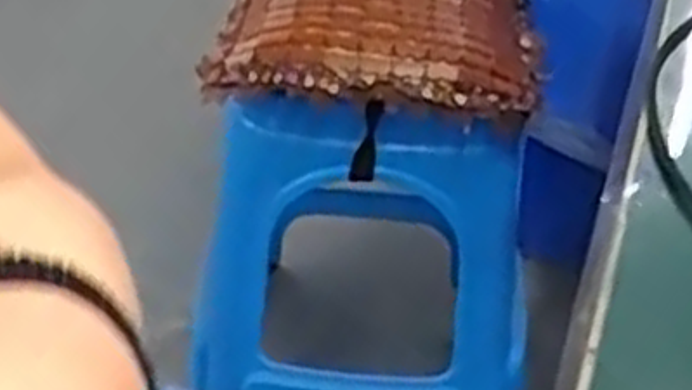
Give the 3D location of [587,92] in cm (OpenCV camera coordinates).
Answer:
(24.1, -10.2, 122.6)

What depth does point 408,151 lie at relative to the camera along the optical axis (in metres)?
1.074

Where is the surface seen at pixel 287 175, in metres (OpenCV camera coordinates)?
(-0.054, -0.017, 1.117)

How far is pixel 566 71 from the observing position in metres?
1.232

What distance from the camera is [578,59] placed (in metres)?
1.209

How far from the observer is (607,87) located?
3.936ft

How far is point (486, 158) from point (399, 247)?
1.440 ft

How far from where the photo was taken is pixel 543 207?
1.358m

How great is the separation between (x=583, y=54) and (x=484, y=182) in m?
0.186

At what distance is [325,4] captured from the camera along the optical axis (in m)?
1.082

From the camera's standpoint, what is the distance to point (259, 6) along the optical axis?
1.076 m

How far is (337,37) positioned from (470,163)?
0.166 m

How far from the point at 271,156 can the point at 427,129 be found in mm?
152

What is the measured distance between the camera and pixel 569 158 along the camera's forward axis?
51.13 inches

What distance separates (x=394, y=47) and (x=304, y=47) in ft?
0.251

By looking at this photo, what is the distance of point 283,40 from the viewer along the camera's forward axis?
40.92 inches

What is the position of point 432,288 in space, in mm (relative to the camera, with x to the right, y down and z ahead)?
(106, 115, 1496)

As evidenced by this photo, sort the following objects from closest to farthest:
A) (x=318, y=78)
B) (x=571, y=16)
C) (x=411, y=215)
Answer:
(x=318, y=78) < (x=571, y=16) < (x=411, y=215)

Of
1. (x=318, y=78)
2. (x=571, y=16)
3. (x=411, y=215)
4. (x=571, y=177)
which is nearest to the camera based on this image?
(x=318, y=78)

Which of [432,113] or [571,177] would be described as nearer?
[432,113]

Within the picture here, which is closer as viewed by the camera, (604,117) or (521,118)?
(521,118)

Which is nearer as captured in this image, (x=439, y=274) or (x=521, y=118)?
(x=521, y=118)

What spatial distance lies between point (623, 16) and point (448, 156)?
22.1 cm
